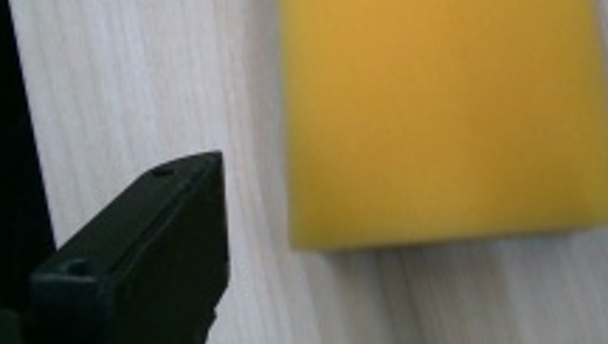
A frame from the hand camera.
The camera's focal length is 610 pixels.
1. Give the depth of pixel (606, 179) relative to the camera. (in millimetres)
125 mm
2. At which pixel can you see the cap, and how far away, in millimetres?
not in view
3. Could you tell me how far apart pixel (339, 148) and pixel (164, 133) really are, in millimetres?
59 mm
